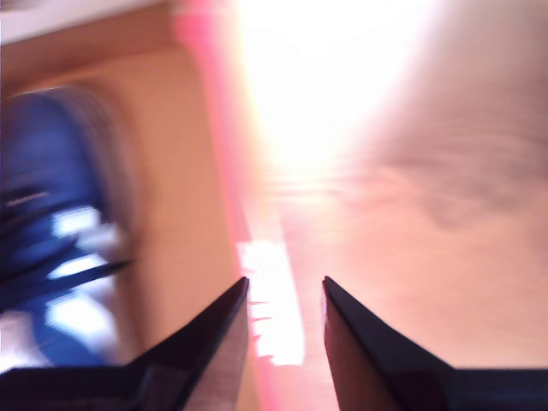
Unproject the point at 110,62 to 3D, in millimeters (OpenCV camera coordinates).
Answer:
(-121, -103, 283)

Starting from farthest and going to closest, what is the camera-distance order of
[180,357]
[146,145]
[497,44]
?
[146,145] > [497,44] > [180,357]

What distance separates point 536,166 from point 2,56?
35.6 cm

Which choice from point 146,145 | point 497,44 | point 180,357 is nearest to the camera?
point 180,357

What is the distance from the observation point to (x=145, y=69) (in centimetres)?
28.5

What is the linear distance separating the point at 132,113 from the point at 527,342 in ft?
1.039

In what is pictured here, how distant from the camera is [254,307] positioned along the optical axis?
286 mm

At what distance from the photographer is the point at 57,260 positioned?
0.251 meters

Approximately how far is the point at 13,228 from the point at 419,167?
263 mm

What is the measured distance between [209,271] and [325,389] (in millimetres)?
119

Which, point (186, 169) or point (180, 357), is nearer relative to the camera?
point (180, 357)

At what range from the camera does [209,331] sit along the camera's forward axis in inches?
3.63

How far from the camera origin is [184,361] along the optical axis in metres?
0.079

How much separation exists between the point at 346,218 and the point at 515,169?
11.0cm

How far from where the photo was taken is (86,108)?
0.267 meters

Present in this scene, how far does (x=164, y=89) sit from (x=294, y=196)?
0.125 metres

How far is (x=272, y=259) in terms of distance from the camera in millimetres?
281

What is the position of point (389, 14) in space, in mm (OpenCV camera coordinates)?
(73, -126, 259)

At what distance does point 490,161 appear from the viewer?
0.251 meters

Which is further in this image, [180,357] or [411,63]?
[411,63]

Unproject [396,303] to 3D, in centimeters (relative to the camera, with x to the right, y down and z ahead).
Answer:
(8.0, 6.7, 26.7)

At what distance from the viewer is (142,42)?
270mm
